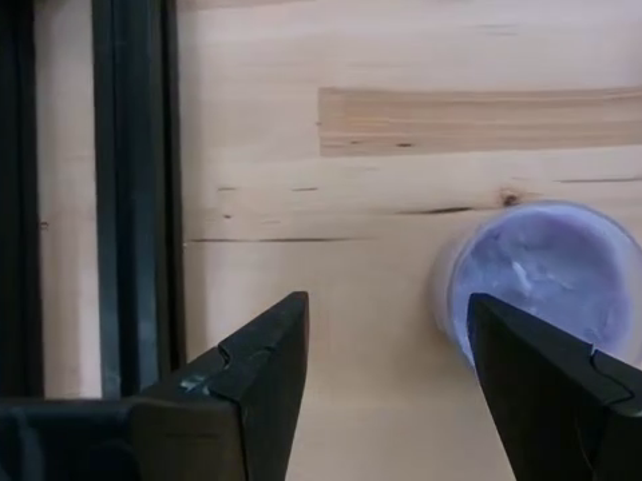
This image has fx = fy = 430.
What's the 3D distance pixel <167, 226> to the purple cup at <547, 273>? About 12.7 centimetres
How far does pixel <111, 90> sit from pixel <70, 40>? About 4.0 centimetres
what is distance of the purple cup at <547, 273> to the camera About 12.2 centimetres
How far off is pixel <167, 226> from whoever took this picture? About 15.9 centimetres
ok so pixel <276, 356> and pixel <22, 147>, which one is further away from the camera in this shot Pixel <22, 147>
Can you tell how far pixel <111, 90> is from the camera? About 14.9 centimetres
